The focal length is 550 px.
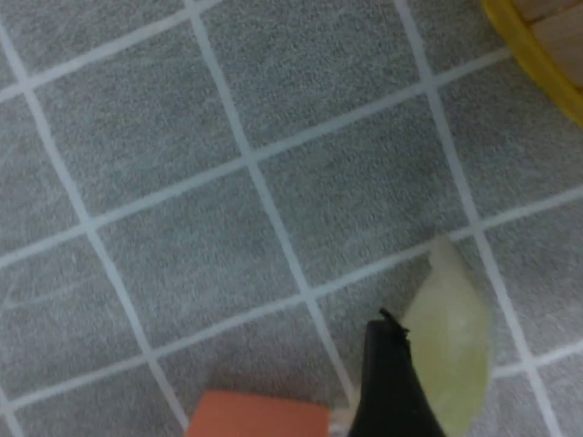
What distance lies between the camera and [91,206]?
5.83 inches

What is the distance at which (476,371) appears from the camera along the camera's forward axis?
14.2 centimetres

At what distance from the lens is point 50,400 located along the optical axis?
0.158 meters

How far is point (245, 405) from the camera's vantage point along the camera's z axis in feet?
0.495

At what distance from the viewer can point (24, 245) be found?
15.1 cm

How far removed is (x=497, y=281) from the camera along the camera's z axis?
144 mm

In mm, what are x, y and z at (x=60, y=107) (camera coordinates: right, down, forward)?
(-61, -29, 145)

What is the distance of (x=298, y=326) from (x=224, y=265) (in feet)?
0.086

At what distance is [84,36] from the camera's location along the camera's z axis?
0.142 m

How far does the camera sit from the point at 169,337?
152mm

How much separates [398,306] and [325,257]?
2.4 cm

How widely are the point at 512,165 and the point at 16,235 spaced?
0.133 meters

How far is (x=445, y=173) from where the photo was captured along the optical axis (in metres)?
0.141

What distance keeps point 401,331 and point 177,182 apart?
0.237ft

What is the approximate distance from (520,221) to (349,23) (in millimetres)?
66

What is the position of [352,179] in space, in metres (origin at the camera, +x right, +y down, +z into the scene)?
(0.016, -0.010, 0.142)

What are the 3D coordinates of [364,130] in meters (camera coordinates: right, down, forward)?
(0.019, -0.022, 0.141)
